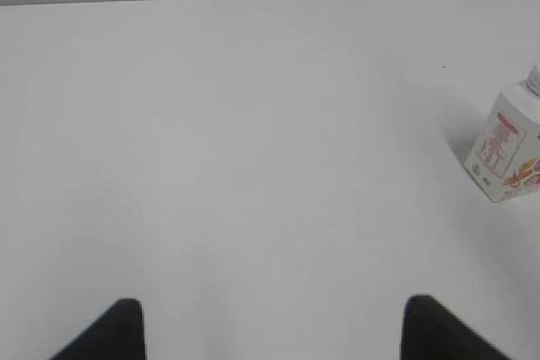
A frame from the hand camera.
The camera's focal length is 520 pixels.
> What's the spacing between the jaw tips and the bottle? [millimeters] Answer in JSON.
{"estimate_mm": 381}
